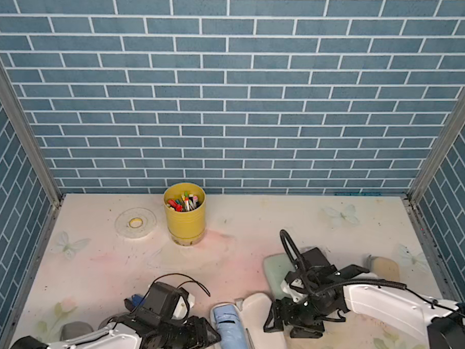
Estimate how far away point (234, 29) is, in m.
0.869
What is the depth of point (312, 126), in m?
1.068
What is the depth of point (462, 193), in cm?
103.5
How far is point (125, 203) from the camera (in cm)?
122.9
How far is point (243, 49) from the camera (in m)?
0.901
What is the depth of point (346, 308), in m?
0.661
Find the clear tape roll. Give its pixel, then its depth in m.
(136, 222), 1.158 m
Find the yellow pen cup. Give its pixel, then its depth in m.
(185, 202), 1.012 m
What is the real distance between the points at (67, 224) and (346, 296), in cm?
87.2
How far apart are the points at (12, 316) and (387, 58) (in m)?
1.172
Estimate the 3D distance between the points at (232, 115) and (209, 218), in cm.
31.3
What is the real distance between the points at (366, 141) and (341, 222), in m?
0.252
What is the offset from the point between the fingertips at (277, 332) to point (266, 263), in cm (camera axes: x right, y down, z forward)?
-0.8, -15.0, 14.2
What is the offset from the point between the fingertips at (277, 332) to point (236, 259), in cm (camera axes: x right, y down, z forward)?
-8.9, -15.8, 19.1
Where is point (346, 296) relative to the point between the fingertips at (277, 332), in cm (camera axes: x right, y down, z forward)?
8.4, -12.7, -23.8
